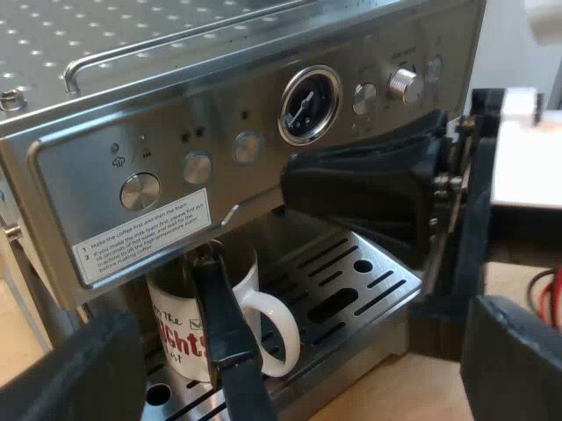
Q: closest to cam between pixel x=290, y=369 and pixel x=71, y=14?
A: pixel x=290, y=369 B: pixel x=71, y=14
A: B
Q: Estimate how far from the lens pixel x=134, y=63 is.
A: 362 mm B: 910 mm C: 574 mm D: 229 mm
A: D
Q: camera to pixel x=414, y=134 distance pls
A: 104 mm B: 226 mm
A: B
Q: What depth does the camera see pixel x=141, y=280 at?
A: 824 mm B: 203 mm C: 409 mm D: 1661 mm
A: C
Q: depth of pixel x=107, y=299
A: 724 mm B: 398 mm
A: B
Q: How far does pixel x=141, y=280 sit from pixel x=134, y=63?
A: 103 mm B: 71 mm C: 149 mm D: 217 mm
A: D
